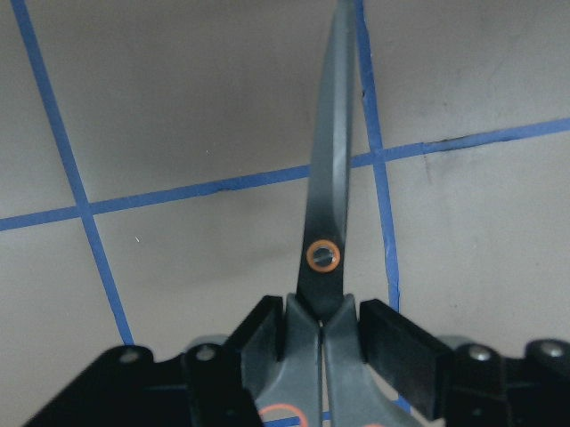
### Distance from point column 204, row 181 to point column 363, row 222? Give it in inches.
5.2 inches

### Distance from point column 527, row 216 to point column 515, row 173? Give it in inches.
1.6 inches

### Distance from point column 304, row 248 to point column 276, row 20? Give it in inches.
8.7 inches

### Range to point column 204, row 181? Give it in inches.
13.0 inches

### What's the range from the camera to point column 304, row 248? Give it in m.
0.142 meters

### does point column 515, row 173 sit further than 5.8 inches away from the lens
yes

